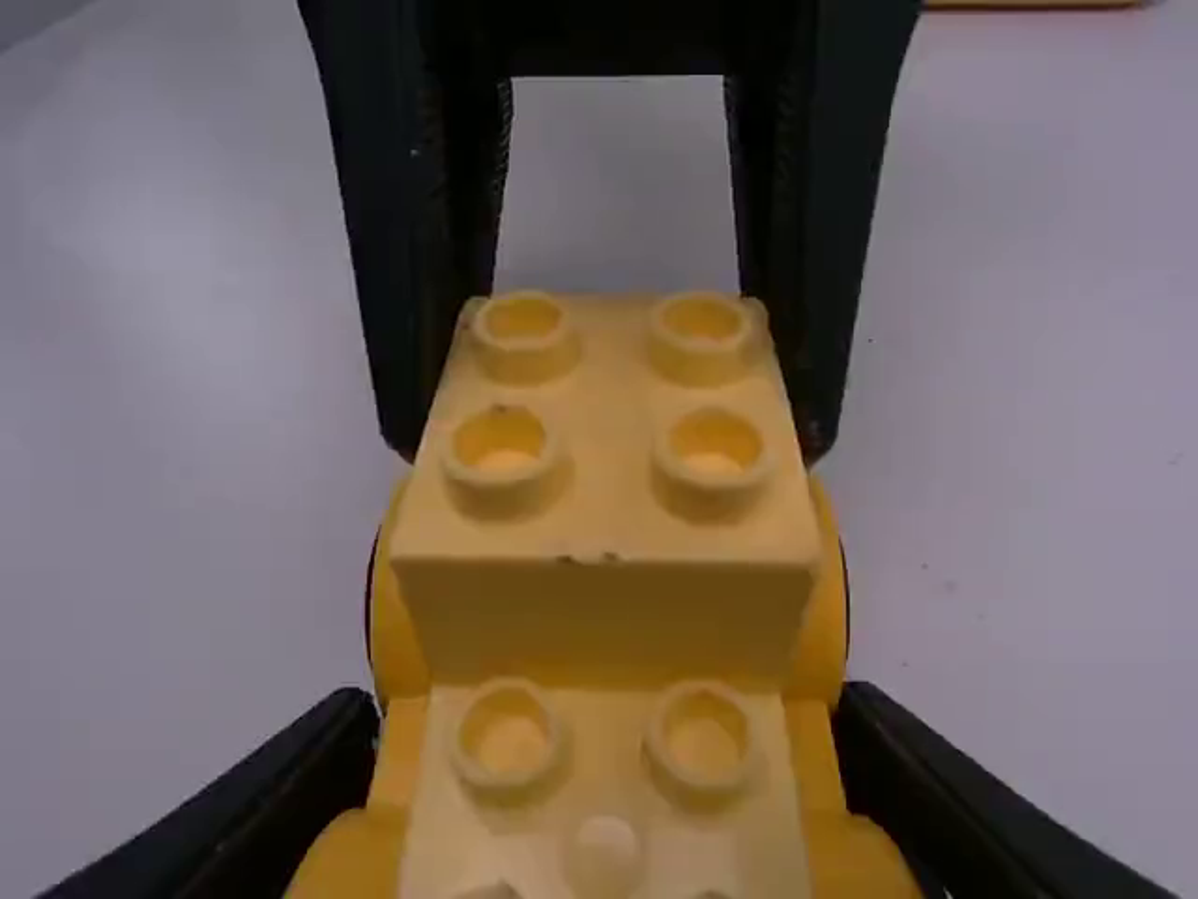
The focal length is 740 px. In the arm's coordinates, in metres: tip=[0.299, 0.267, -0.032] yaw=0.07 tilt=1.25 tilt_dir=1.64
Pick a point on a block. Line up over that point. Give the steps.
Block: at (609, 422)
Where the gripper would land: (606, 727)
Error right in the image ≈ 0.000 m
Error up in the image ≈ 0.007 m
Image right, in the arm's axes = (cos(yaw), sin(yaw)) = (cos(0.07), sin(0.07)) = (0.998, 0.070)
Image up, in the arm's axes = (-sin(yaw), cos(yaw)) = (-0.070, 0.998)
Move = error right · image right + error up · image up = 0.000 · (0.998, 0.070) + 0.007 · (-0.070, 0.998) = (0.000, 0.007) m
Goal = tip + move = (0.299, 0.267) + (0.000, 0.007) = (0.299, 0.274) m
Length of the move = √(0.000² + 0.007²) = 0.007 m
Lined up before the move (within 0.02 m)? 0.007 < 0.02, so yes
